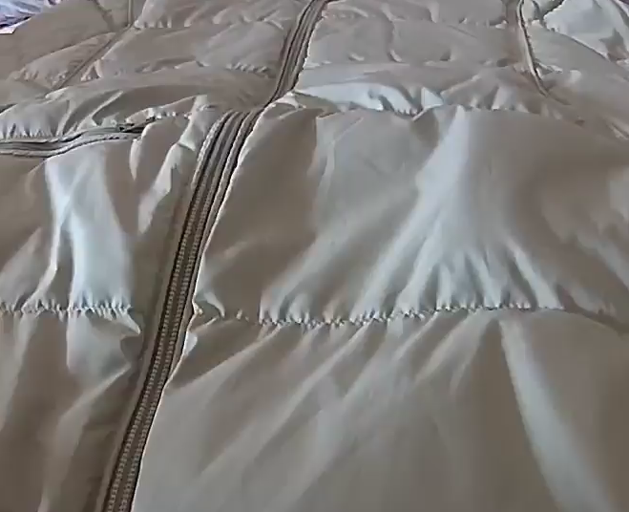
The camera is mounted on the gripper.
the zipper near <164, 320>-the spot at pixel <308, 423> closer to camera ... spot at pixel <308, 423>
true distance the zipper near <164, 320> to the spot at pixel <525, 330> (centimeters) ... 11
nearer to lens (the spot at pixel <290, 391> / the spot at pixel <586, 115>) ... spot at pixel <290, 391>
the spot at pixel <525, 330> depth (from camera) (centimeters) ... 15
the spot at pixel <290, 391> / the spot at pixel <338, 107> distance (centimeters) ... 14
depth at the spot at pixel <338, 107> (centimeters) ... 25
